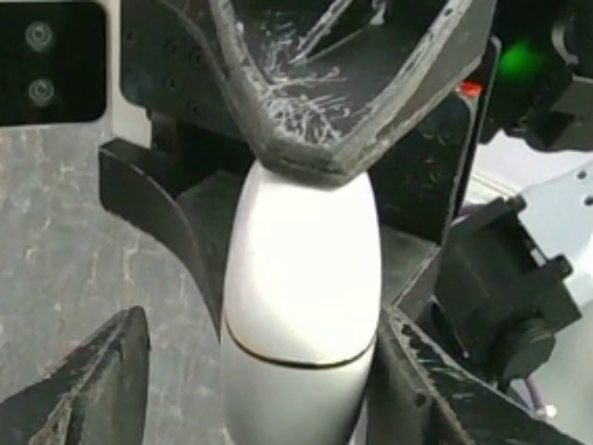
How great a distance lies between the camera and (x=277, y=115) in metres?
0.130

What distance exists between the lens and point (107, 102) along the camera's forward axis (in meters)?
0.259

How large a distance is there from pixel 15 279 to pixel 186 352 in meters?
0.112

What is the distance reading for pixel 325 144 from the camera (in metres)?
0.122

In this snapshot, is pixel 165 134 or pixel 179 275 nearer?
pixel 165 134

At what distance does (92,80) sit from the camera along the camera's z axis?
0.254 metres

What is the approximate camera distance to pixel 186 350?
0.501 m

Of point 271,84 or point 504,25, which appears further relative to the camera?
point 504,25

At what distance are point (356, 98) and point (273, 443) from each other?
0.059 meters

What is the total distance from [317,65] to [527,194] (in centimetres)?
35.6

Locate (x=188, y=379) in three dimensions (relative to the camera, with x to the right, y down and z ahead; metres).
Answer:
(-0.065, 0.094, 0.487)

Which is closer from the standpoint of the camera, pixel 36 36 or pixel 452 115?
pixel 452 115

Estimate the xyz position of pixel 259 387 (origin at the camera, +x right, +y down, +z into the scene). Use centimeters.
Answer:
(-0.5, 2.4, 11.6)

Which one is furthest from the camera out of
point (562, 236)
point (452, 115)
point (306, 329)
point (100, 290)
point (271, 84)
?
point (100, 290)

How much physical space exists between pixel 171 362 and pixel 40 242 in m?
0.114

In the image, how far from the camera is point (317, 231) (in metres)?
0.118

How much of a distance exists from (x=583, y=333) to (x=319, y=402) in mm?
642

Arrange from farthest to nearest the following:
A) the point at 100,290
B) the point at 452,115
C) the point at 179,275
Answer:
1. the point at 179,275
2. the point at 100,290
3. the point at 452,115

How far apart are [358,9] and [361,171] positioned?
5.7cm

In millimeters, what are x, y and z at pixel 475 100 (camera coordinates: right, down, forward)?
(42, -29, 193)

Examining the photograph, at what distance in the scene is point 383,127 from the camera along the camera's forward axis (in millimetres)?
133

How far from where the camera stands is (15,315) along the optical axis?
0.462m

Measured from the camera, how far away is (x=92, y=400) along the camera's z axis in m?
0.099
